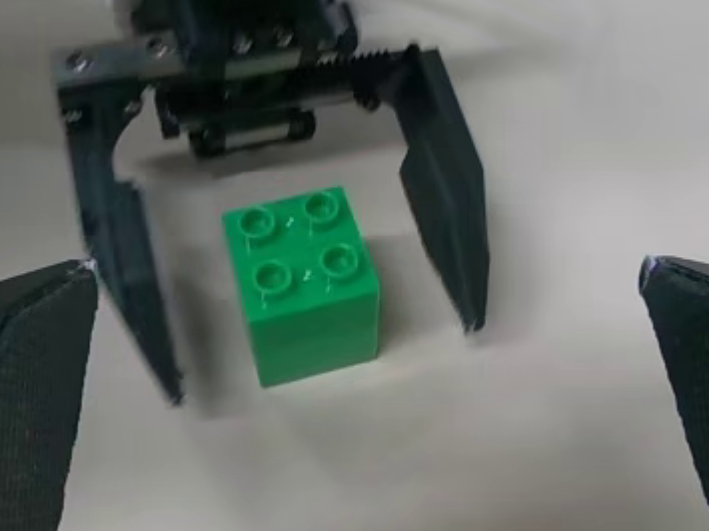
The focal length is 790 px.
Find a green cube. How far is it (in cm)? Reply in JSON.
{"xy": [298, 252], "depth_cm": 18.2}
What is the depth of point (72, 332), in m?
0.091
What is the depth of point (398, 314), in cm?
21.3
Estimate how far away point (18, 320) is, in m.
0.076
